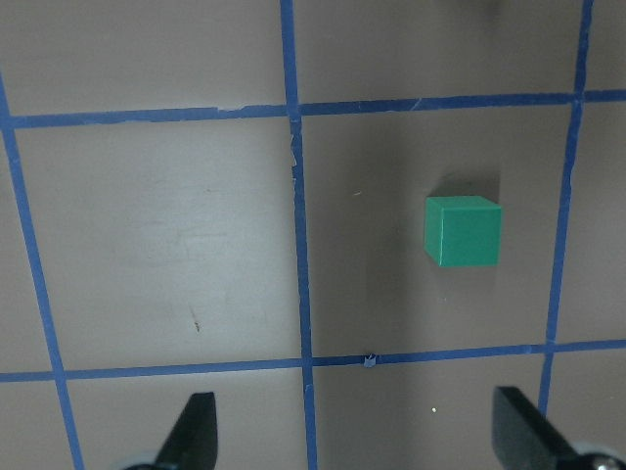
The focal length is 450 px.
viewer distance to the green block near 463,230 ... 37.1 cm
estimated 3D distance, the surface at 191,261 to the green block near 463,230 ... 24.1 cm
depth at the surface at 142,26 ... 36.1 cm
